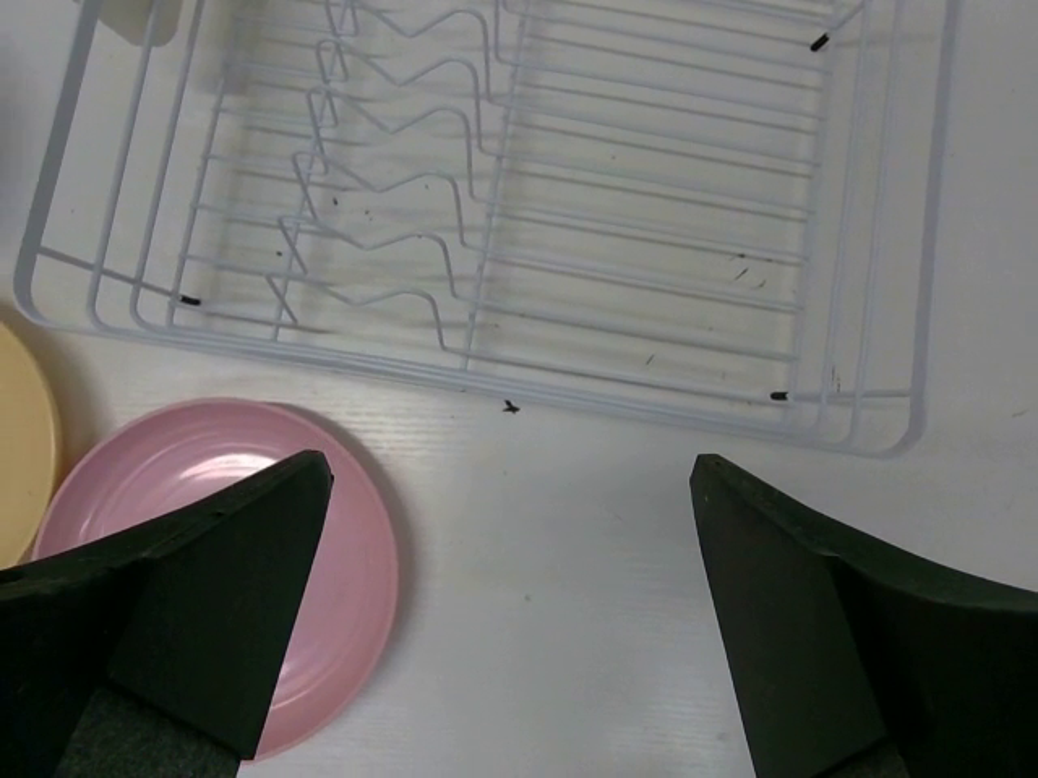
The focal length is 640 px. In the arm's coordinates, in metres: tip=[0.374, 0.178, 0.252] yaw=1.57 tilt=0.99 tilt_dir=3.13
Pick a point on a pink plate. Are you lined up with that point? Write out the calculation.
Pink plate: at (188, 449)
Going straight down, the gripper lands at: (522, 461)
Offset right in the picture ≈ -0.192 m
Offset up in the picture ≈ 0.006 m
Picture right, in the arm's axes = (cos(yaw), sin(yaw)) = (cos(1.57), sin(1.57)) = (0.001, 1.000)
Picture up, in the arm's axes = (-sin(yaw), cos(yaw)) = (-1.000, 0.001)
Move = offset right × picture right + offset up × picture up = -0.192 × (0.001, 1.000) + 0.006 × (-1.000, 0.001) = (-0.006, -0.192) m
Target = tip + move = (0.374, 0.178) + (-0.006, -0.192) = (0.368, -0.014) m
Distance to move = √((-0.006)² + (-0.192)²) = 0.192 m
Lined up (within 0.02 m)? 0.192 ≥ 0.02, so no
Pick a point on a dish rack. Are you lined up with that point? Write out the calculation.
Dish rack: at (651, 209)
Going straight down, the gripper lands at: (522, 461)
Offset right in the picture ≈ 0.080 m
Offset up in the picture ≈ 0.156 m
Picture right, in the arm's axes = (cos(yaw), sin(yaw)) = (cos(1.57), sin(1.57)) = (0.001, 1.000)
Picture up, in the arm's axes = (-sin(yaw), cos(yaw)) = (-1.000, 0.001)
Move = offset right × picture right + offset up × picture up = 0.080 × (0.001, 1.000) + 0.156 × (-1.000, 0.001) = (-0.156, 0.080) m
Target = tip + move = (0.374, 0.178) + (-0.156, 0.080) = (0.218, 0.258) m
Distance to move = √((-0.156)² + 0.080²) = 0.175 m
Lined up (within 0.02 m)? 0.175 ≥ 0.02, so no
